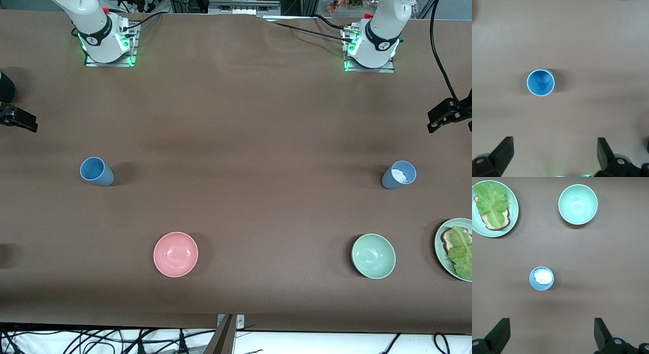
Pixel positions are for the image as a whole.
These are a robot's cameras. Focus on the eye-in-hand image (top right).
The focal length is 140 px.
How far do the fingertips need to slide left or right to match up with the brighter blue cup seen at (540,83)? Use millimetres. Looks like 77 millimetres to the left.
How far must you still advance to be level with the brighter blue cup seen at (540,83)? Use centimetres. About 34.7 centimetres.
